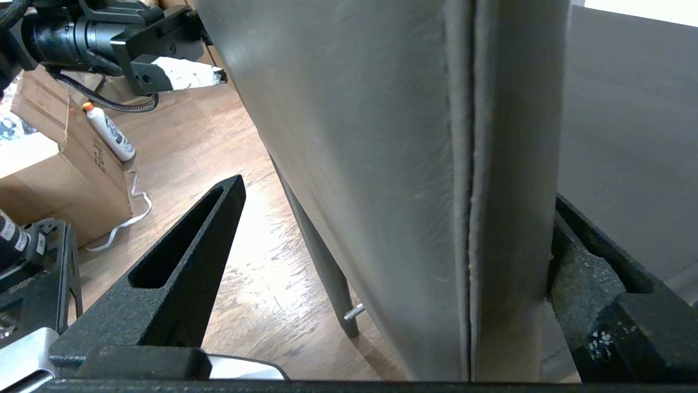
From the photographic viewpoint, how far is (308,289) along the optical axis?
33.83 inches

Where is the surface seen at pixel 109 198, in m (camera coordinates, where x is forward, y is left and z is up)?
(1.039, 0.722, 0.004)

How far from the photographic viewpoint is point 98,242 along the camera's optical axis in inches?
41.49

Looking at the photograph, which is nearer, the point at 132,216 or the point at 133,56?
the point at 133,56

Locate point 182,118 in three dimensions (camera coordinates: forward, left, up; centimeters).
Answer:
(151.6, 73.1, 35.5)

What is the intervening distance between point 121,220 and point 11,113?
383 millimetres

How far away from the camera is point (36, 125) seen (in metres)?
0.900

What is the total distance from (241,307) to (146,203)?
1.820 ft

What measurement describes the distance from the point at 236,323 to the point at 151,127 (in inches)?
42.34

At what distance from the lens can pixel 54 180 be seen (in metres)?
0.931

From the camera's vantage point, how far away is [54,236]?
474mm

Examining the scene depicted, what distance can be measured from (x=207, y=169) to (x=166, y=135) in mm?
362

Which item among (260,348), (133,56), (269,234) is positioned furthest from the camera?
(269,234)

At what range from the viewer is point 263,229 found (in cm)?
102.7

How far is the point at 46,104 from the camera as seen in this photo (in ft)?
3.300

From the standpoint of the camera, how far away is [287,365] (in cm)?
74.3

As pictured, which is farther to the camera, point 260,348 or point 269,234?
point 269,234

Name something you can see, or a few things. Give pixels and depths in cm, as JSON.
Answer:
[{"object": "cardboard box", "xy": [48, 175], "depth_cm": 91.7}, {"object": "bottle", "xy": [109, 134], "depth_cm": 125.6}]
